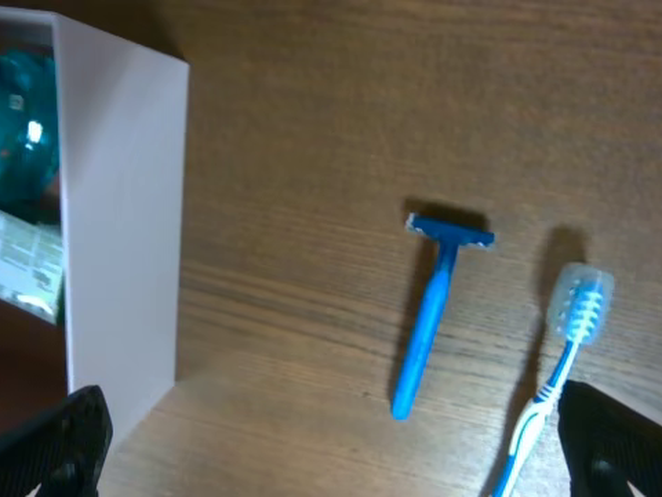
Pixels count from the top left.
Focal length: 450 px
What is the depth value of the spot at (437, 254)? Roughly 0.22 m from the viewpoint.
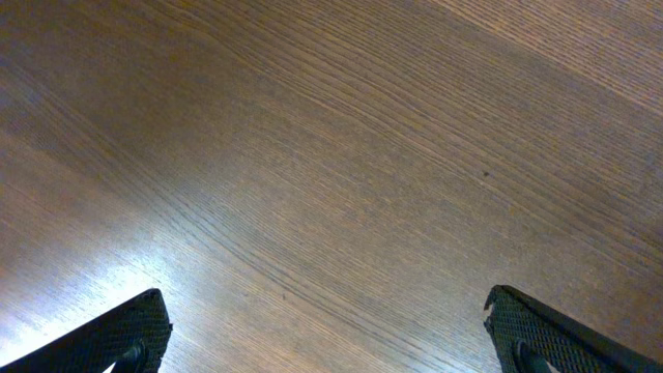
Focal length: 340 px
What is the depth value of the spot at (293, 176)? Roughly 0.29 m from the viewpoint.
